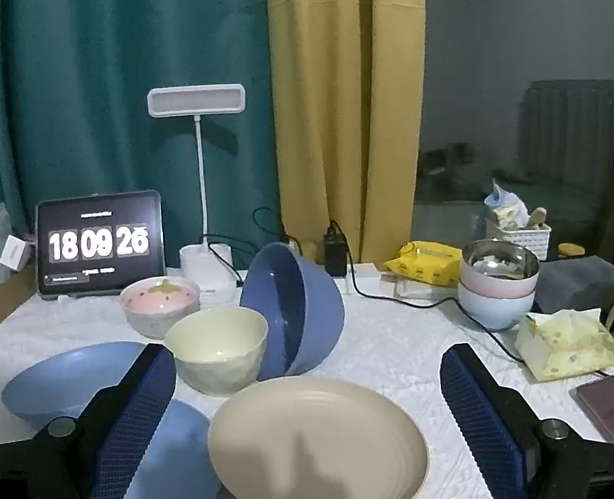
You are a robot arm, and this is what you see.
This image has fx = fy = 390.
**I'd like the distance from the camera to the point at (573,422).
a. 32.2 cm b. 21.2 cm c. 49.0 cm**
a

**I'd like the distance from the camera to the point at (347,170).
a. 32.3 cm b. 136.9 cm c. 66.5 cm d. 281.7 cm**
c

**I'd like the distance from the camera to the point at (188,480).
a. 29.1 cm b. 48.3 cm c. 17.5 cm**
a

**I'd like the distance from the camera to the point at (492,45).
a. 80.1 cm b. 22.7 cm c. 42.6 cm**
a

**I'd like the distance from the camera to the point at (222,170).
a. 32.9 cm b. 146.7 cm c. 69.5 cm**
c

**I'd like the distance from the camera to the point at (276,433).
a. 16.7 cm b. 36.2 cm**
b

